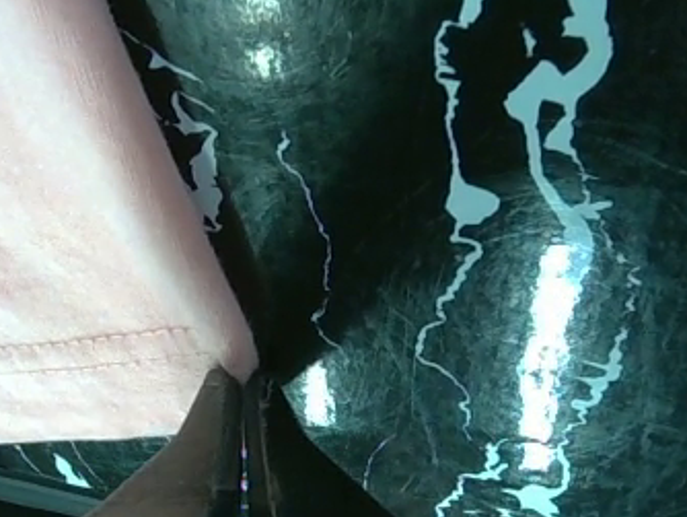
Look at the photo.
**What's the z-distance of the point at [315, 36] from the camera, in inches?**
4.0 in.

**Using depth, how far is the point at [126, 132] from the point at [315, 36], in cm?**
3.1 cm.

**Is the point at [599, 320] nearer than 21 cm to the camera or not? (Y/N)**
Y.

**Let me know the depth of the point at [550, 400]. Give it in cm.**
13.5 cm.

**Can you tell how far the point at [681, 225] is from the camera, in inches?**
4.2 in.

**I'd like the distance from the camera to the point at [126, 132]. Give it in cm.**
11.3 cm.

